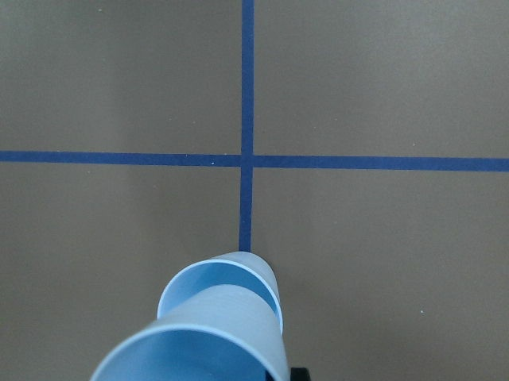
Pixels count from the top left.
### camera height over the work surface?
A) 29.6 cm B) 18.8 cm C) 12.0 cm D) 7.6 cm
A

